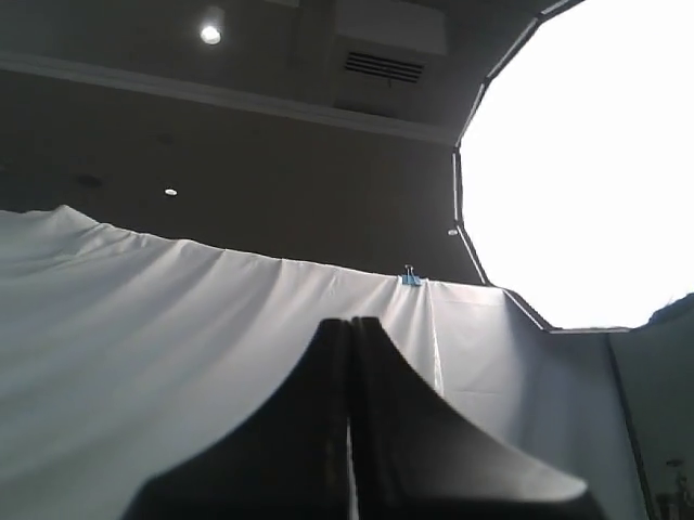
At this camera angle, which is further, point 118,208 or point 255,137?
point 118,208

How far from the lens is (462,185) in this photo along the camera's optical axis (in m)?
1.270

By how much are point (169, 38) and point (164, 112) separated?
0.342 metres

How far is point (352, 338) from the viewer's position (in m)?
0.104

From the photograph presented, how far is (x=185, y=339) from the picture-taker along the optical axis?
3.048 feet

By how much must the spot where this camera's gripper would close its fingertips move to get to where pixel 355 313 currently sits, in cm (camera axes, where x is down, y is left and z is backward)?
(12.1, -1.8, -92.4)

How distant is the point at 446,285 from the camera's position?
1135mm

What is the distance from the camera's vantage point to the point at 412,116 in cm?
200.7

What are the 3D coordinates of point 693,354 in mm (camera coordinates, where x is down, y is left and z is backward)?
(202, -592, -916)

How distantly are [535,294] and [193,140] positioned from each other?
66.64 inches

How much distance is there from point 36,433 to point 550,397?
87.6cm

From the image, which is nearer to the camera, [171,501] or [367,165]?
[171,501]

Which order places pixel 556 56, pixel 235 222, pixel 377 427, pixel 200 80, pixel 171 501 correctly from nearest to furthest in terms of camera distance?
pixel 171 501
pixel 377 427
pixel 556 56
pixel 200 80
pixel 235 222

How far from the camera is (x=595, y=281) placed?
2.933 feet

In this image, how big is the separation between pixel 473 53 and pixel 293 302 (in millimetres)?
1141

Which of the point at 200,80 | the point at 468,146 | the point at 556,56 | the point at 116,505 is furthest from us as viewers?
the point at 200,80

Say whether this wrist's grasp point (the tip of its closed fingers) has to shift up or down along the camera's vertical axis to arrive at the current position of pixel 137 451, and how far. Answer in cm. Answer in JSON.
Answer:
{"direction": "down", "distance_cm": 29.0}

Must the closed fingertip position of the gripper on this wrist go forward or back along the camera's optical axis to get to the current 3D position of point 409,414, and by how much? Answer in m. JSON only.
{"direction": "back", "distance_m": 0.044}

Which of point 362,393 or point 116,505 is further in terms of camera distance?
point 116,505

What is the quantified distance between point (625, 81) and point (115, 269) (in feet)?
3.026

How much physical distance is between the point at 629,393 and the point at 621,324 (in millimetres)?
279

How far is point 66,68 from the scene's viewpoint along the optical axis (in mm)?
2106

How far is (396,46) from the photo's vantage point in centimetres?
168.3

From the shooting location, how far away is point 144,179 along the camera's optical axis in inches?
100.36

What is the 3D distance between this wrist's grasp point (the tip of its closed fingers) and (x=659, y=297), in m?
0.806

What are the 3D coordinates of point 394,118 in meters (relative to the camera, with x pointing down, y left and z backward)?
(-0.447, -0.187, -2.034)

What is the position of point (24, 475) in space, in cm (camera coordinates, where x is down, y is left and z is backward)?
(33.1, 44.4, -74.5)
